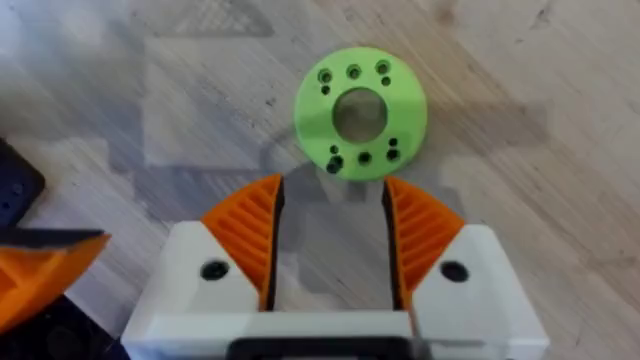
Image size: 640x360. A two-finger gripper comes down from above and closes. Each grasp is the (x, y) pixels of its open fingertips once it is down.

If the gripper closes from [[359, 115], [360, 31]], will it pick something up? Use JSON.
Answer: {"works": true}

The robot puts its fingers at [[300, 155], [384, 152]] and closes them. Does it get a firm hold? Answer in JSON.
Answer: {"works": false, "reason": "finger_hits_object"}

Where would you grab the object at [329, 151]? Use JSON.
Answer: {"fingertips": [[354, 124], [393, 182]]}

